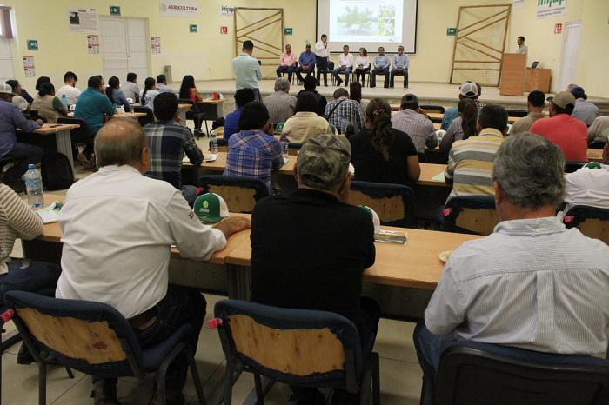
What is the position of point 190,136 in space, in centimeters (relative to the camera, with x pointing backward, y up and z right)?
(-354, 48, -82)

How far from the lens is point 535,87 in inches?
453

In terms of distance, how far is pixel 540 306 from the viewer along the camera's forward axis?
125 cm

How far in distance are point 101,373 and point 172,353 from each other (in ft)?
0.81

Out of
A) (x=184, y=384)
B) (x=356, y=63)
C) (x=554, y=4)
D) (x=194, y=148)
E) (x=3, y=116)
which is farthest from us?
(x=356, y=63)

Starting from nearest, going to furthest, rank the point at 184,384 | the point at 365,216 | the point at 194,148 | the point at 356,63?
the point at 365,216
the point at 184,384
the point at 194,148
the point at 356,63

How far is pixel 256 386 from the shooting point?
210cm

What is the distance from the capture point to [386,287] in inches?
97.2

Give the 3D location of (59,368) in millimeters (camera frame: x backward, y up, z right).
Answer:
(-2439, -820, -1212)

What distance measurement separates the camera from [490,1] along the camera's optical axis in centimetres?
1334

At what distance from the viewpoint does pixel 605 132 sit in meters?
5.18

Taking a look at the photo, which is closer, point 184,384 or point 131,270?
point 131,270

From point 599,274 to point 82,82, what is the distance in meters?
11.5

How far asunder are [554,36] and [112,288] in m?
11.8

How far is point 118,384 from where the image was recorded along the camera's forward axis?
229cm

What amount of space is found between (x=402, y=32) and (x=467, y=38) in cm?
180

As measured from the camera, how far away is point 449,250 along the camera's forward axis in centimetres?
204

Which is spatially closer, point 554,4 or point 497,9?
point 554,4

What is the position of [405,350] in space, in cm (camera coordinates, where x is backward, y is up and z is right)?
(-260, -78, 53)

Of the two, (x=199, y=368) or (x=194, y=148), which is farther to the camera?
(x=194, y=148)

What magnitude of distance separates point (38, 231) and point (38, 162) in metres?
4.12

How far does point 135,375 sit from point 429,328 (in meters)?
1.03

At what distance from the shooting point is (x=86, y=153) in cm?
672
